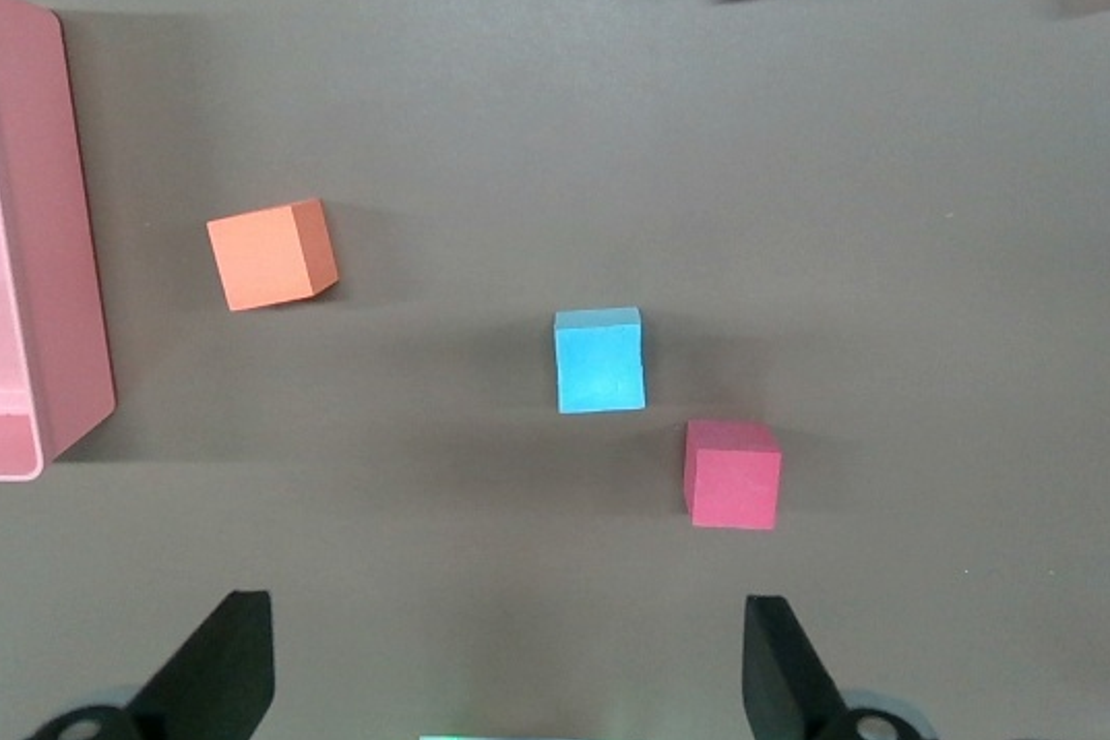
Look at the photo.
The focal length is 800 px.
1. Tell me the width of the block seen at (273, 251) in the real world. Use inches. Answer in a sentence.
Edge to edge, the block seen at (273, 251) spans 3.0 in.
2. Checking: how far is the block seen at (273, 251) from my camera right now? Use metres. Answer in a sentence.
Seen from the camera, the block seen at (273, 251) lies at a depth of 0.529 m.
